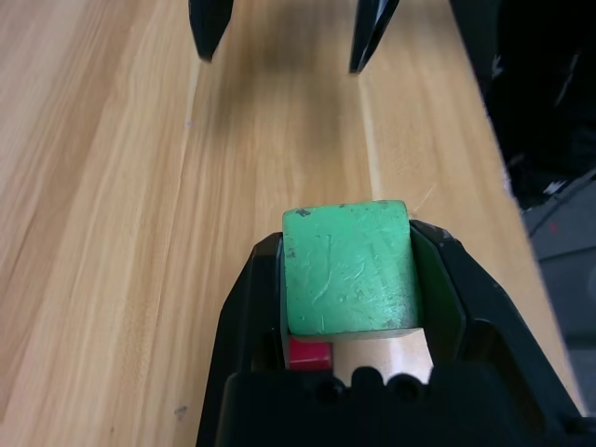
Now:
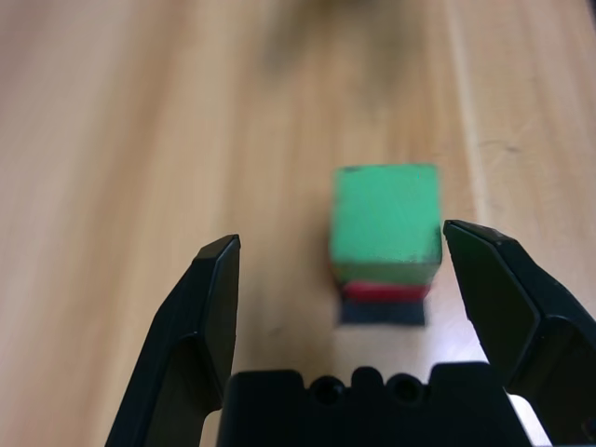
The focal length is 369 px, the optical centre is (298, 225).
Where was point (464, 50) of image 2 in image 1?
[373, 121]
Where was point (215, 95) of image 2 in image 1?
[137, 159]
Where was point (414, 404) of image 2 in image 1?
on the gripper
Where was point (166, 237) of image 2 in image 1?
[75, 306]
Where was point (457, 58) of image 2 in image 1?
[367, 128]
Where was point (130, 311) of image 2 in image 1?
[28, 390]
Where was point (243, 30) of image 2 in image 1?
[169, 95]
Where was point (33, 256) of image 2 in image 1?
out of view
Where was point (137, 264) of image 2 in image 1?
[41, 336]
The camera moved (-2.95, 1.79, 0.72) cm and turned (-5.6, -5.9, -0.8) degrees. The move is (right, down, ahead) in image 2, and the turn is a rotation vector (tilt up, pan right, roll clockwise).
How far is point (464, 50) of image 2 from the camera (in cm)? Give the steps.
Match in image 1: (373, 121)
Lens distortion: small
Without the rotation = (373, 121) rotated by (5.6, 5.9, 0.8) degrees = (419, 79)
Disparity in x = 419 − 464 = -45 px
Pixels from centre = 419 − 298 = 121 px
Depth = (focal length × move right − pixels from centre × move ahead) ÷ disparity = (369 × (-2.95) − 121 × 0.72) ÷ (-45) = (-1088.55 − 87.12) ÷ (-45) = -1175.67 ÷ (-45) = 26.1 cm
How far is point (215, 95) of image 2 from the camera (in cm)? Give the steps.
Match in image 1: (137, 159)
Lens distortion: small
Without the rotation = (137, 159) rotated by (5.6, 5.9, 0.8) degrees = (179, 122)
Disparity in x = 179 − 215 = -36 px
Pixels from centre = 179 − 298 = -119 px
Depth = (focal length × move right − pixels from centre × move ahead) ÷ disparity = (369 × (-2.95) − (-119) × 0.72) ÷ (-36) = (-1088.55 − (-85.68)) ÷ (-36) = -1002.87 ÷ (-36) = 27.9 cm
